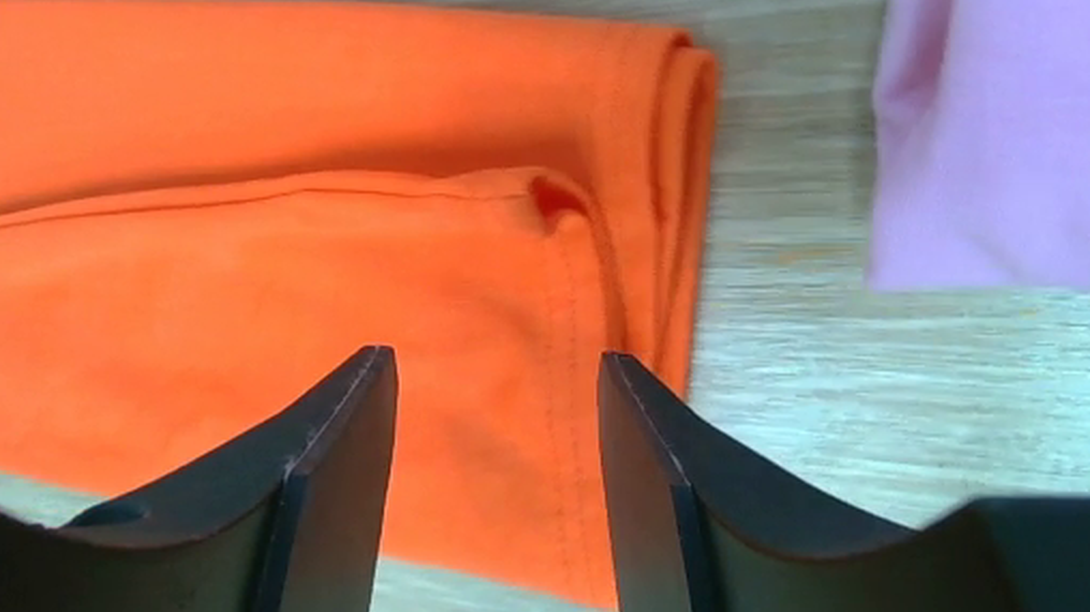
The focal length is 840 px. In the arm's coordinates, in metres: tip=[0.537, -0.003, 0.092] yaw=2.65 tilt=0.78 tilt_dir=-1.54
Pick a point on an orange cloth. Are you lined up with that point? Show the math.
Orange cloth: at (114, 220)
Going straight down, the gripper lands at: (611, 290)
Offset right in the image ~ -0.170 m
Offset up in the image ~ 0.004 m
Image right, in the arm's axes = (cos(yaw), sin(yaw)) = (cos(2.65), sin(2.65)) = (-0.882, 0.472)
Image up, in the arm's axes = (-sin(yaw), cos(yaw)) = (-0.472, -0.882)
Move = offset right * image right + offset up * image up = -0.170 * (-0.882, 0.472) + 0.004 * (-0.472, -0.882) = (0.148, -0.084) m
New position = tip + move = (0.537, -0.003) + (0.148, -0.084) = (0.685, -0.087) m
Distance to move = sqrt(0.148**2 + (-0.084)**2) = 0.170 m
Lined up (within 0.02 m)? 0.170 >= 0.02, so no
